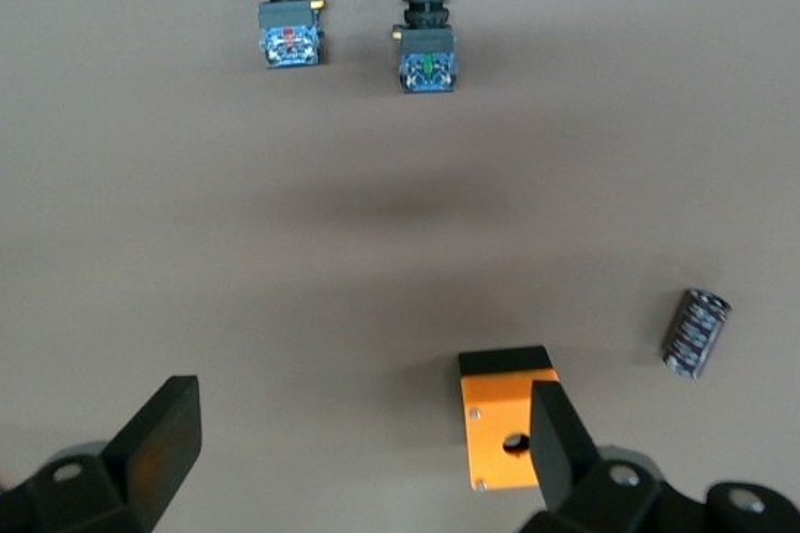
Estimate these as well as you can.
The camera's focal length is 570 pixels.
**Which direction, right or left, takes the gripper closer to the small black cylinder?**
Right

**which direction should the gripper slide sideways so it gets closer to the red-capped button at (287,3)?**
Left

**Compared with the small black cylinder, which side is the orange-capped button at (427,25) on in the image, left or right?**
Left

